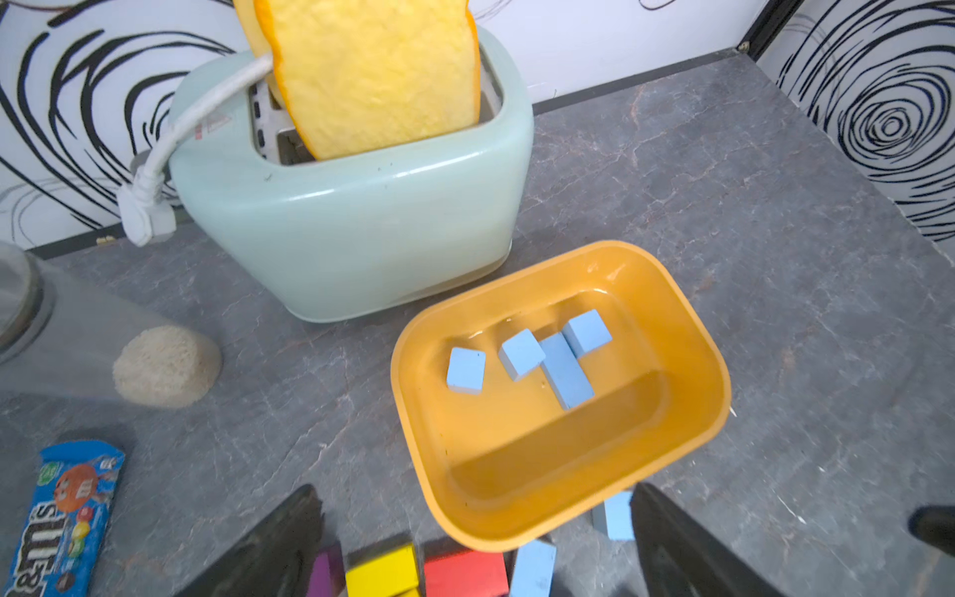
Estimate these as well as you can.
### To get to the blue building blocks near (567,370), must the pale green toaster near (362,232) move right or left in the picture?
right

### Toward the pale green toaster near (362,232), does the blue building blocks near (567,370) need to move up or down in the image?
up

